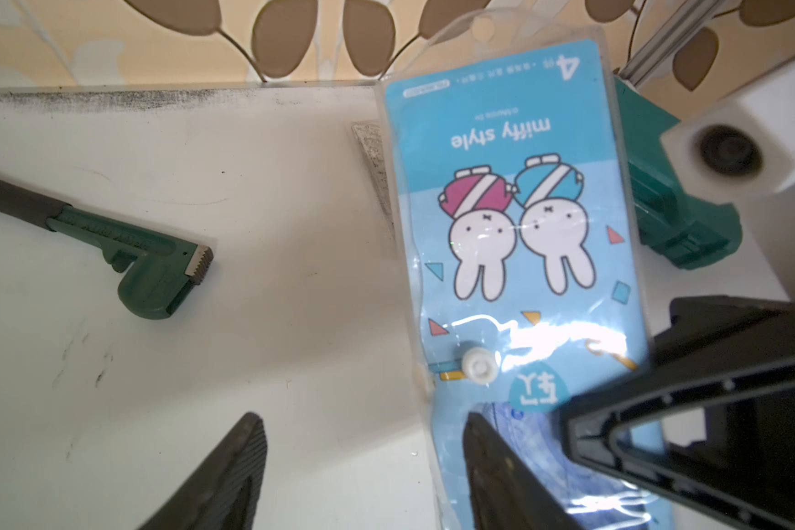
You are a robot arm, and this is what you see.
how far left or right do the fingers have to go to be in line with the ruler set pouch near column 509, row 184 Answer: Right: 5.4 centimeters
What advance is still needed to bring the fingertips level with the ruler set pouch? Answer: 5.0 centimeters
